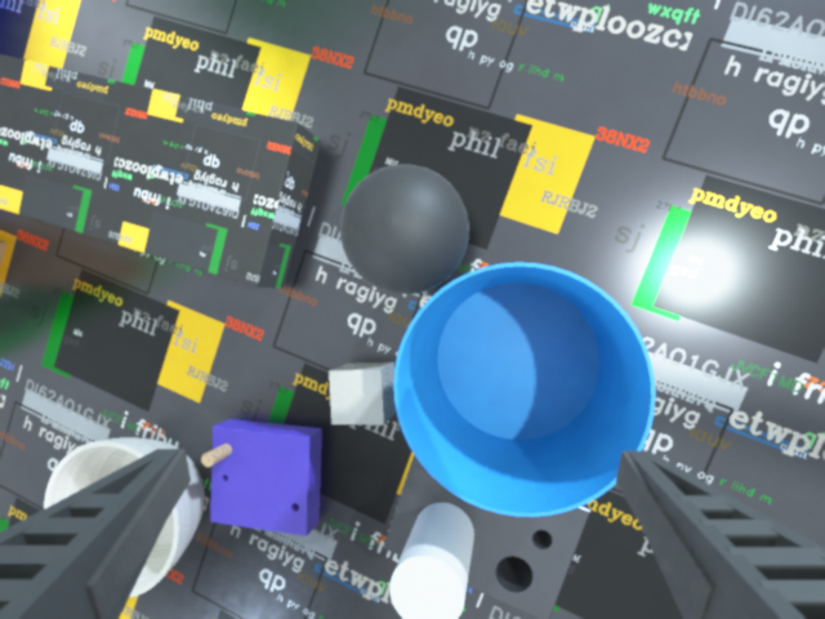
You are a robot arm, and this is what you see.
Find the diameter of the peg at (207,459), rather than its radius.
approx. 0.3 inches
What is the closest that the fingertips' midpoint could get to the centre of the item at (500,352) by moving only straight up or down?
approx. 0.9 inches
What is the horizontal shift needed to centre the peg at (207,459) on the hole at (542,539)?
approx. 7.4 inches
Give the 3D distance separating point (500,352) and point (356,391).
approx. 3.3 inches
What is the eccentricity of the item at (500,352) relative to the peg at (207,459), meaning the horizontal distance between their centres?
approx. 7.2 inches
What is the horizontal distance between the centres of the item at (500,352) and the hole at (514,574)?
approx. 4.1 inches
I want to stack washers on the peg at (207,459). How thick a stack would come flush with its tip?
approx. 0.7 inches
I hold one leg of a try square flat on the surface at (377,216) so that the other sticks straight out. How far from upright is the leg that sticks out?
approx. 10 degrees
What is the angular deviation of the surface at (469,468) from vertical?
approx. 2 degrees
